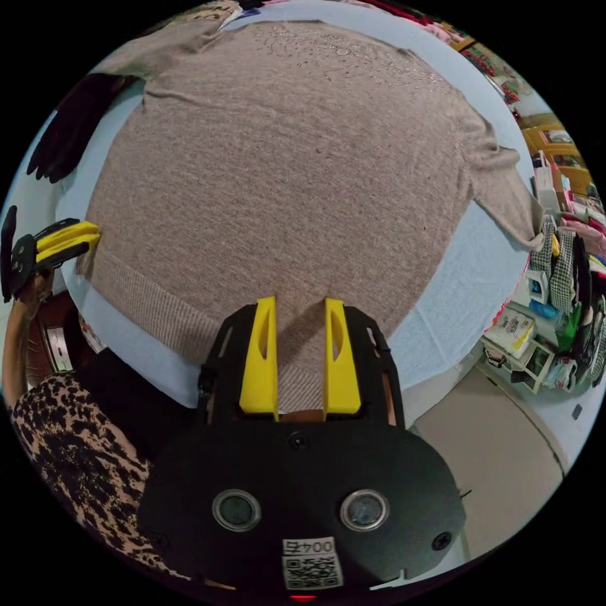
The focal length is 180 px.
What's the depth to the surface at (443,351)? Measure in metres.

0.188

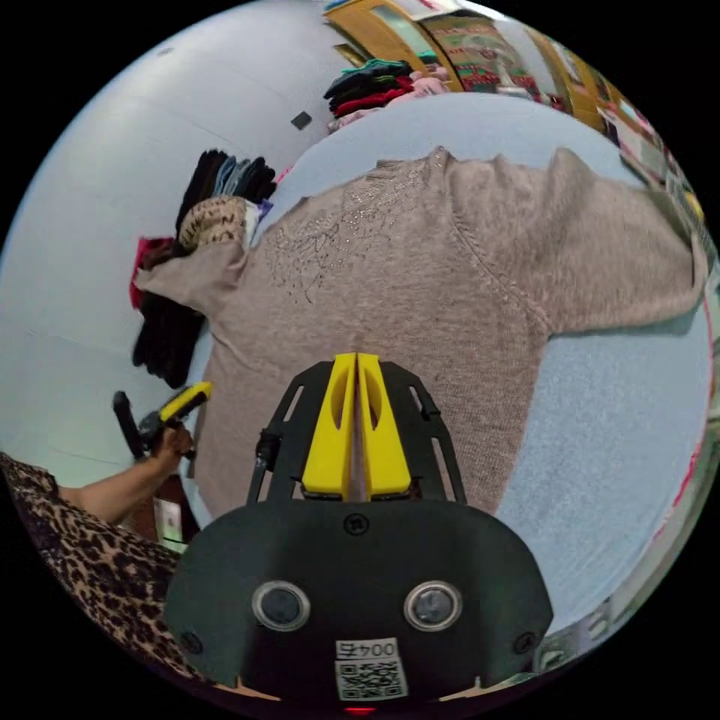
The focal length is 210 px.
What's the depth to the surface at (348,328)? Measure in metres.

0.169

